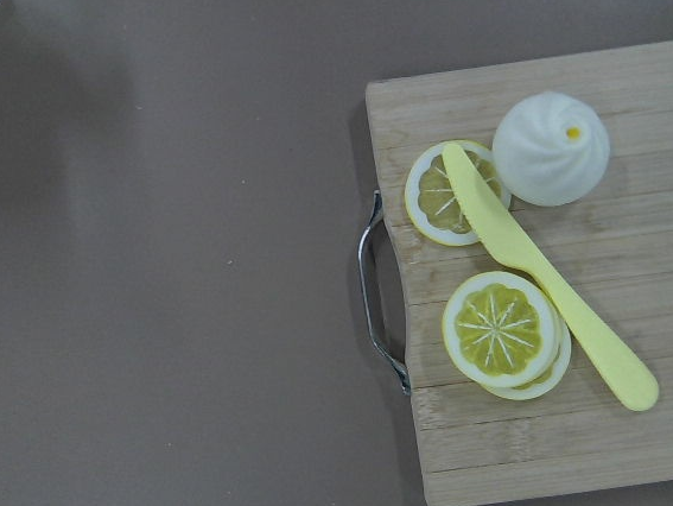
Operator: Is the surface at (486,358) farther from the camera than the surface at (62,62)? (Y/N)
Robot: N
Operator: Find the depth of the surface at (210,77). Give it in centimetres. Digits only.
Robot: 33.5
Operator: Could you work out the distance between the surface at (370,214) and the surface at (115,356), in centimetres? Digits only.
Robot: 16.8
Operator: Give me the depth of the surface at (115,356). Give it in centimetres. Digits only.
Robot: 31.5
